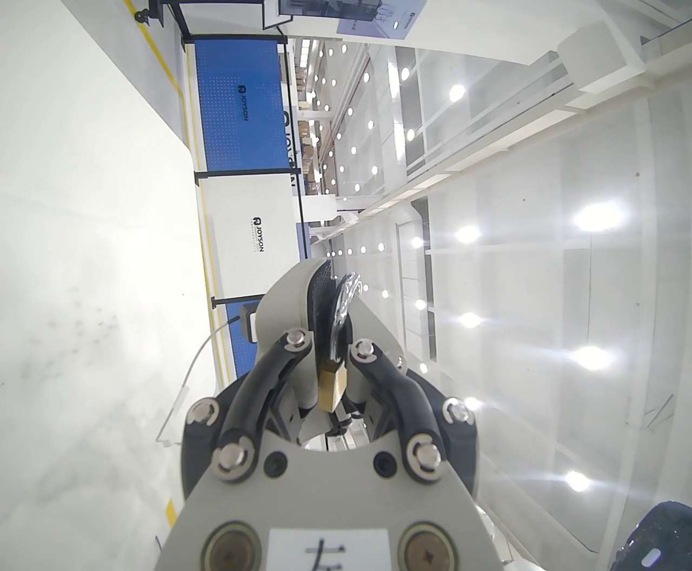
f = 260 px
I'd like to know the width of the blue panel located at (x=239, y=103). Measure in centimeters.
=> Around 86.8 cm, I'd say.
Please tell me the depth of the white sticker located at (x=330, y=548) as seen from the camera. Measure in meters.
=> It's 0.046 m away.
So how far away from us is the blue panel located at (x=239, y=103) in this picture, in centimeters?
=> The camera is 268.0 cm from the blue panel located at (x=239, y=103).
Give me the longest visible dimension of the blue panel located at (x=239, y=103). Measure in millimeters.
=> It measures roughly 1385 mm.
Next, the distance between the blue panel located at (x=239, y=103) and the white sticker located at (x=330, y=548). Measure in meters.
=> Straight line: 3.470 m.
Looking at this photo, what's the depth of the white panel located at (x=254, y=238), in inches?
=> It's 114.3 in away.
